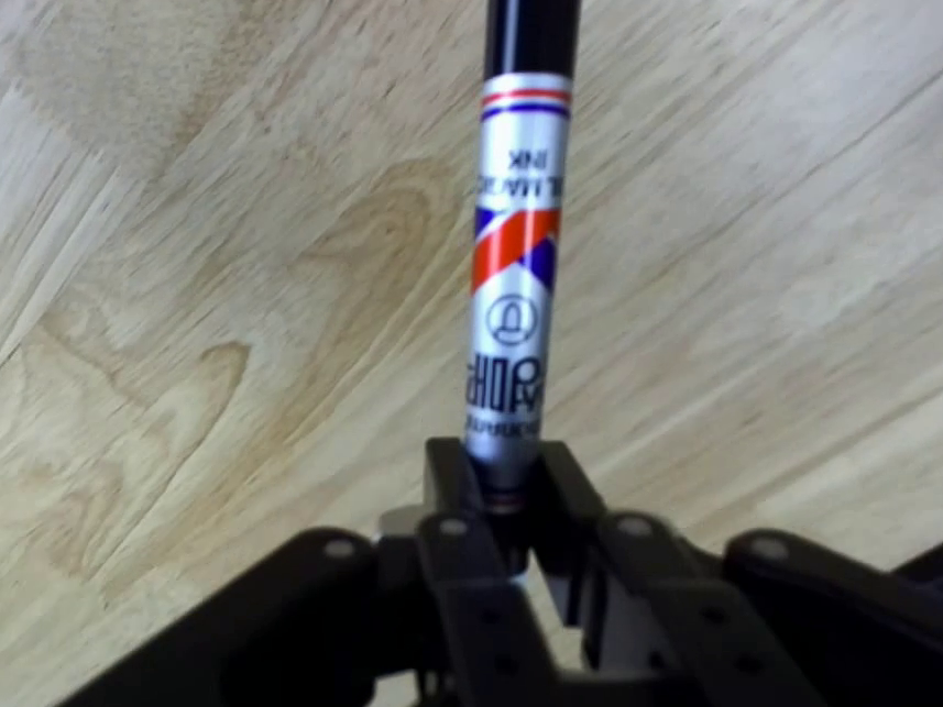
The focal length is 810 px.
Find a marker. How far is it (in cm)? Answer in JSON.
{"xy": [530, 53], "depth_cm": 13.3}
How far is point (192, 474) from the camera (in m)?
0.327
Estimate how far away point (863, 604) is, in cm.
10.7
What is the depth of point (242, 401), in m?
0.308
